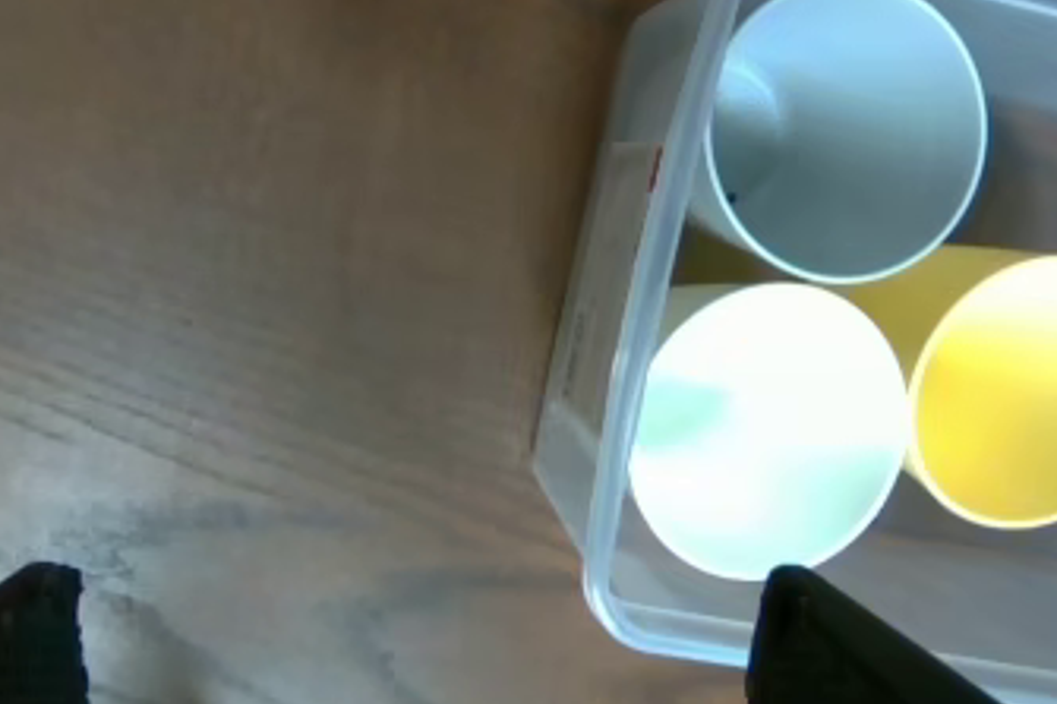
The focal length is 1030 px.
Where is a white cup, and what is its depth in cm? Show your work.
Position in the image: (777, 415)
Opposite edges: (743, 580), (804, 287)
Apparent size = √((804 − 743)² + (580 − 287)²) = 299 px
Real size ≈ 7.7 cm
Depth = focal length × real size ÷ apparent size = 1030 × 7.7 ÷ 299 = 26.5 cm
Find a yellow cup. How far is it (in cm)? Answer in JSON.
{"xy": [1030, 333], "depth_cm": 28.1}
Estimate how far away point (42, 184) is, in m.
0.316
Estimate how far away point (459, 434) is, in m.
0.343
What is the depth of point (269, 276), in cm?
32.9
